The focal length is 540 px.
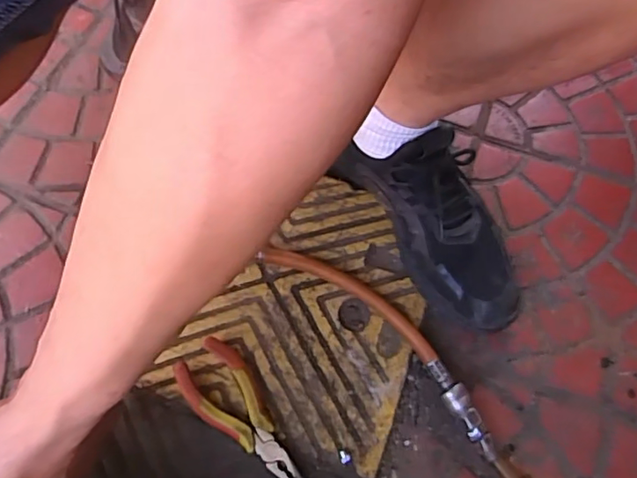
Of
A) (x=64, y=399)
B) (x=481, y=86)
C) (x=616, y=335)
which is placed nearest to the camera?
(x=64, y=399)

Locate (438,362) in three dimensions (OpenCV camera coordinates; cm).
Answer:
(11.2, 10.9, 50.0)

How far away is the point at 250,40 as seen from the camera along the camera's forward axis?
190 mm

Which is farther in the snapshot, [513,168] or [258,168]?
[513,168]

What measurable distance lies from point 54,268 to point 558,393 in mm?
503

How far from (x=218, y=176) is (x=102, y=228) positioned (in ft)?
0.232

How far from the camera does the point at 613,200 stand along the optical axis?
22.67 inches

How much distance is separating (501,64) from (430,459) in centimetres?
35.7

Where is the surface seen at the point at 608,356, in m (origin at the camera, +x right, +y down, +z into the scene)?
(0.282, 0.112, 0.515)

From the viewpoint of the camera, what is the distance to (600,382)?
50.8cm

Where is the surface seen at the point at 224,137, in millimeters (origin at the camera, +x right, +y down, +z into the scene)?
(-35, -40, 204)

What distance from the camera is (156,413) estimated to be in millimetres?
494

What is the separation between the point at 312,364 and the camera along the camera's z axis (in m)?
0.503

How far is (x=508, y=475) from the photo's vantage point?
476mm

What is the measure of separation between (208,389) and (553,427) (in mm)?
311

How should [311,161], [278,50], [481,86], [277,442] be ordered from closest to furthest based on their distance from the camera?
[278,50], [311,161], [481,86], [277,442]

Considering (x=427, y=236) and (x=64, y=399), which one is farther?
(x=427, y=236)

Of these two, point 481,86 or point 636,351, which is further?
point 636,351

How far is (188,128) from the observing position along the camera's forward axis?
20.8cm

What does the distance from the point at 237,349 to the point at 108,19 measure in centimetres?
45.2

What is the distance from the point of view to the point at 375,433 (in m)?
0.492

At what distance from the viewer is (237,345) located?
19.76 inches

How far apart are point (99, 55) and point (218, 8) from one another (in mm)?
530
